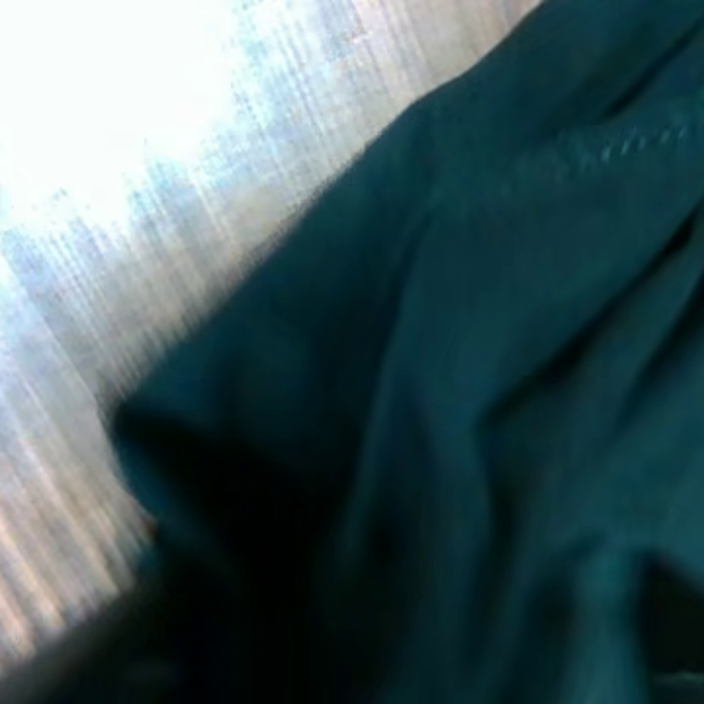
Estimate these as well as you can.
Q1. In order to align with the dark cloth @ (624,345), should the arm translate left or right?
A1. right

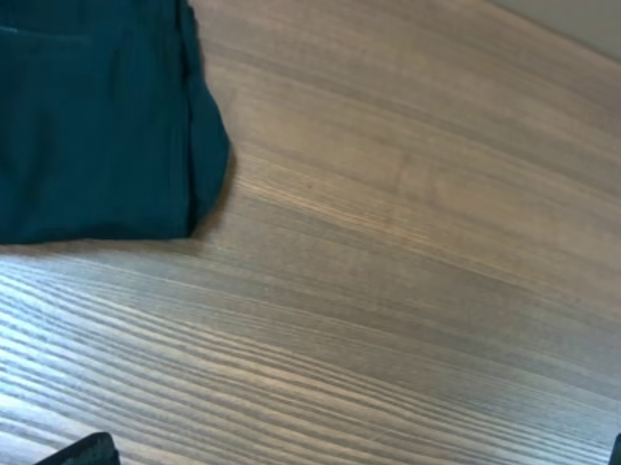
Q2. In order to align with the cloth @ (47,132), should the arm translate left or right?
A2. left

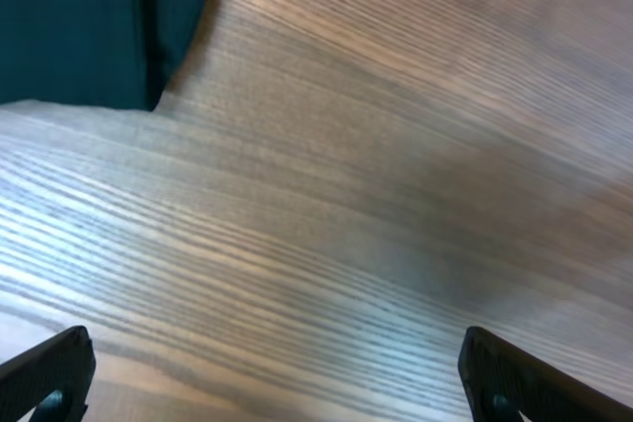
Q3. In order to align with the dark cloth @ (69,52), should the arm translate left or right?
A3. left

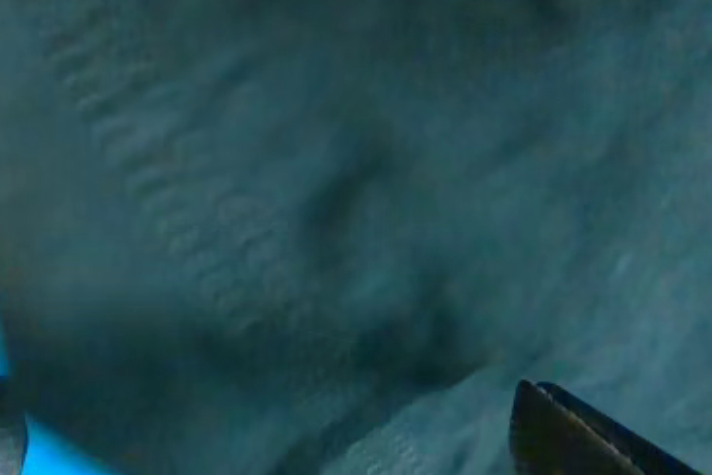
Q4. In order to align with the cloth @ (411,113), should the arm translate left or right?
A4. right

